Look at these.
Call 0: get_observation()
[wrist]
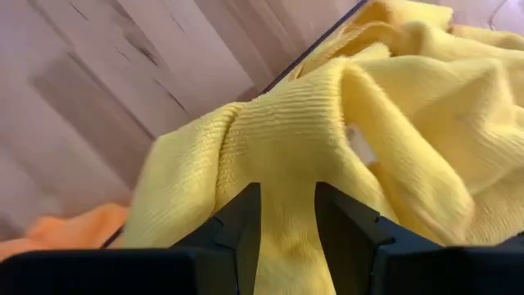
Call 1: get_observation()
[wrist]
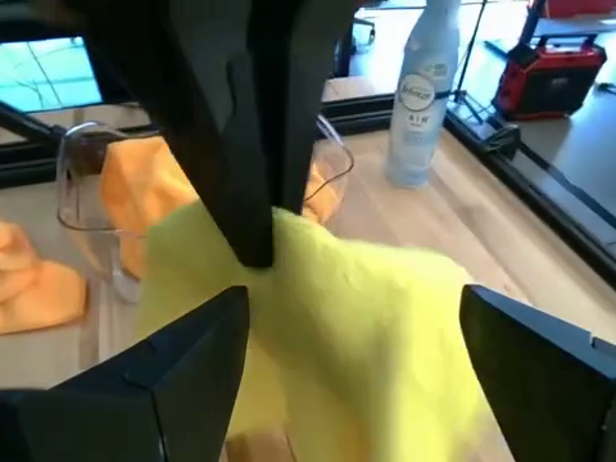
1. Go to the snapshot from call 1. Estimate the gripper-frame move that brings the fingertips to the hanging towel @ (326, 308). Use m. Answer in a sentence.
The hand-frame displacement from the fingertips to the hanging towel @ (326, 308) is 0.009 m to the left, 0.000 m down and 0.002 m back.
